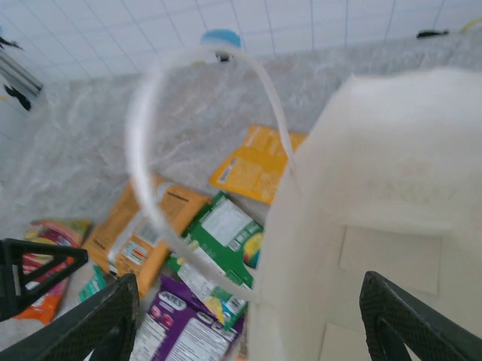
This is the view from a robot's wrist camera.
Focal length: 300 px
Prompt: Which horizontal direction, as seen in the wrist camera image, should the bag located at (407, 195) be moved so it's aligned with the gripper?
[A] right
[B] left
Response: B

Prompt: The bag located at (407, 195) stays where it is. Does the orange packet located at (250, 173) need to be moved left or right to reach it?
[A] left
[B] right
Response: B

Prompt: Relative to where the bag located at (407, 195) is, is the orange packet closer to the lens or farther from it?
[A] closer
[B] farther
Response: B

